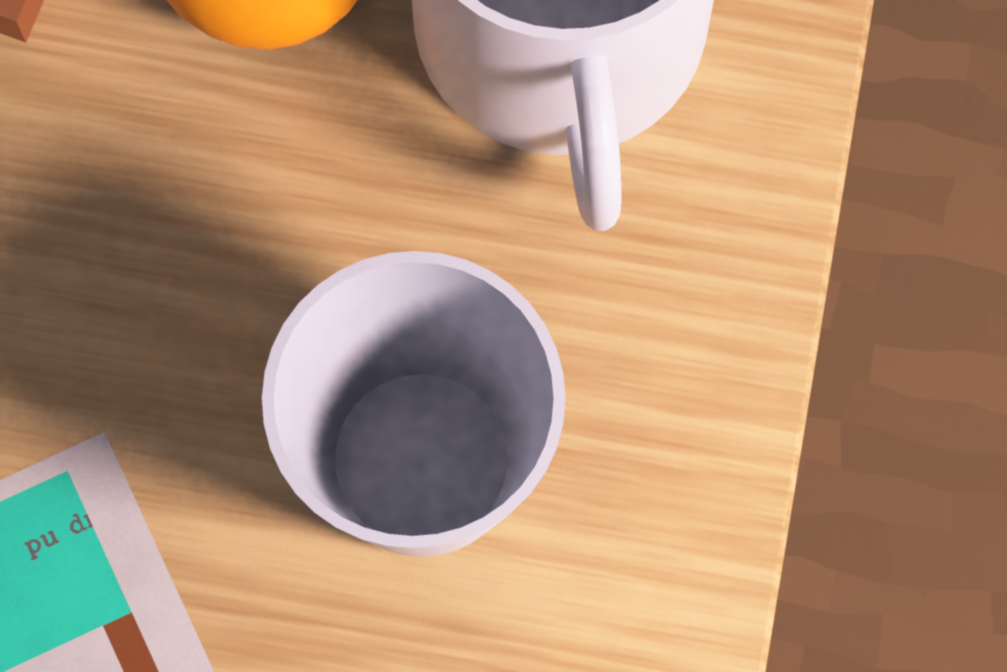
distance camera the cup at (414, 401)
0.925 m

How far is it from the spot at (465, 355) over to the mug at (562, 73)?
0.086 m

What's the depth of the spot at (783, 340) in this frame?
0.933 m

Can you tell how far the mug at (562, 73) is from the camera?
0.871 m

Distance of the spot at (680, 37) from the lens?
0.883 m

